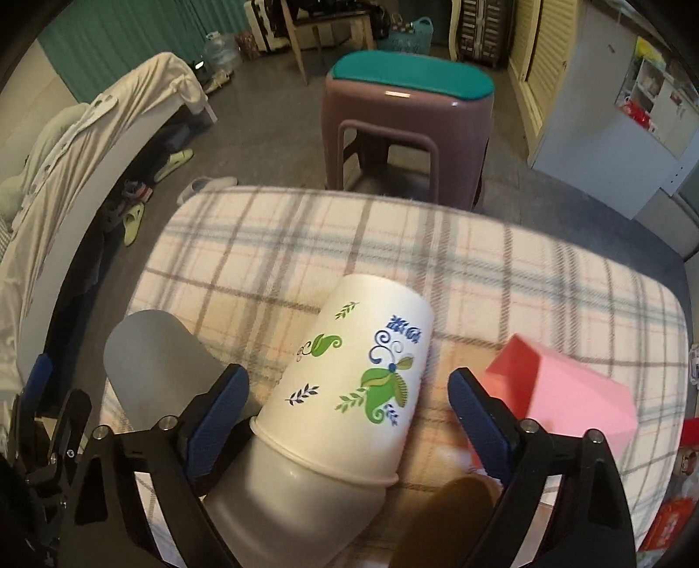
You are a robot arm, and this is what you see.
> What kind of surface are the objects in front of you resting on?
A table with a plaid cloth
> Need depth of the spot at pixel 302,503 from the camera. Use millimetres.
Around 74 mm.
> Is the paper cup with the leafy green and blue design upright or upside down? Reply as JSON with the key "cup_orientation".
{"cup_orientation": "upside down"}
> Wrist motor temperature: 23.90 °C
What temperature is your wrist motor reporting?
My wrist motor is reporting 23.90 °C.
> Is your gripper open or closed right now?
Open
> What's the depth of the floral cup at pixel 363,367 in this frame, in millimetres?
Looks like 97 mm.
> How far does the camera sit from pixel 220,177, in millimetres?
Somewhere near 989 mm.
